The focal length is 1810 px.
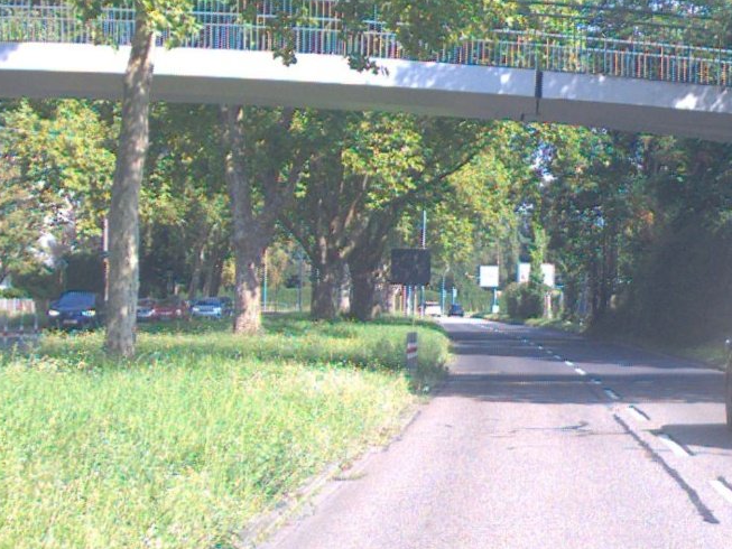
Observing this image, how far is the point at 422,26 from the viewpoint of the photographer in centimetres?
2894

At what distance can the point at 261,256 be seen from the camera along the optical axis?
48.8 meters

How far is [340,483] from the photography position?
16.2m

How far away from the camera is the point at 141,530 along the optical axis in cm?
1030

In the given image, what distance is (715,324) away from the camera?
54.0 m

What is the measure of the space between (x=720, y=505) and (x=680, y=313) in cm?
4503

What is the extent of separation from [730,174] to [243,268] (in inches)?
548

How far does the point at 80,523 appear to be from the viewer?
9672 millimetres

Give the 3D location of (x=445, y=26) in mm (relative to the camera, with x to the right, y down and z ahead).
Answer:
(1272, -3740, 28715)

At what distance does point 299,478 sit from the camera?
45.7 feet

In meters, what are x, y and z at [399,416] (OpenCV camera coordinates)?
(0.48, 1.87, 25.10)

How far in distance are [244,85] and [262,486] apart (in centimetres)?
2204

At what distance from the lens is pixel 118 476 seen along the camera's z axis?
39.1ft

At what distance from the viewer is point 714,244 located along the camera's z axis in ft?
178

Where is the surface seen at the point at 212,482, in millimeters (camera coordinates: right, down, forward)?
(-1033, 1352, 12527)
